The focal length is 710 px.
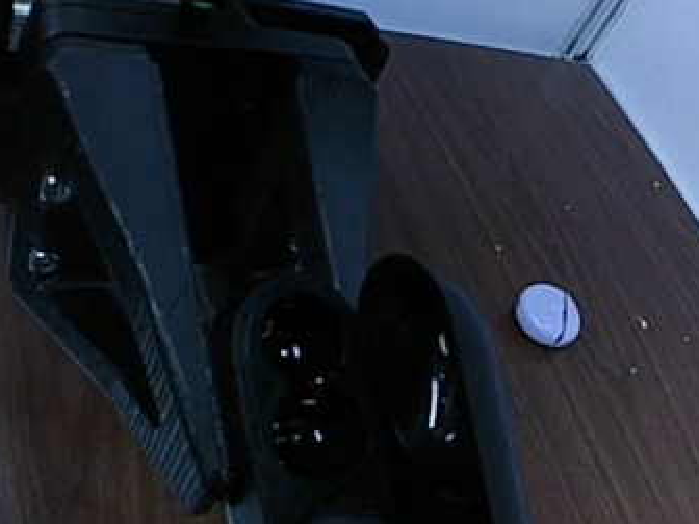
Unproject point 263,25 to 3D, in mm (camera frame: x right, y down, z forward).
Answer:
(-20, -53, 153)

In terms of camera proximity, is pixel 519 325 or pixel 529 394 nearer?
pixel 529 394

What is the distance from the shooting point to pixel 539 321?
48.3 centimetres

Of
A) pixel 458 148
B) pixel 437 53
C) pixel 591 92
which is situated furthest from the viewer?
pixel 591 92

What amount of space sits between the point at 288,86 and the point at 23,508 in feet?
0.89

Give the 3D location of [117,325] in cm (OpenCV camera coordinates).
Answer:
(-4.5, 1.3, 13.3)

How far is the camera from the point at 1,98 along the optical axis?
5.12 inches

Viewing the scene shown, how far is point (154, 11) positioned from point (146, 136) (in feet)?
0.10

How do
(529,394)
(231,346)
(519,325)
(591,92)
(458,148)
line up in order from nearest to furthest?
(231,346), (529,394), (519,325), (458,148), (591,92)

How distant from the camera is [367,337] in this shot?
4.43 inches

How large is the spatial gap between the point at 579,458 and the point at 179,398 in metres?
0.40

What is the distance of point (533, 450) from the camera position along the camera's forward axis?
1.422 feet

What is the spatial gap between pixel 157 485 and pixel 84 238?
244 mm

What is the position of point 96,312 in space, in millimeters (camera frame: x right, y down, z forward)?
(-51, 11, 135)

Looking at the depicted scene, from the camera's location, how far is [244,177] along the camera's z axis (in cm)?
15.8

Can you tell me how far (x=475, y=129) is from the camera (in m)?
0.63

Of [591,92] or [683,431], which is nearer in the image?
[683,431]

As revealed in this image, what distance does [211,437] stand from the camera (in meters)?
0.10

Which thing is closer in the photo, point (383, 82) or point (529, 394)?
point (529, 394)

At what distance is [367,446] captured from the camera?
4.19 inches

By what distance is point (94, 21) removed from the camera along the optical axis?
4.72 inches

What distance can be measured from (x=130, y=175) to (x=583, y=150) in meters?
0.64
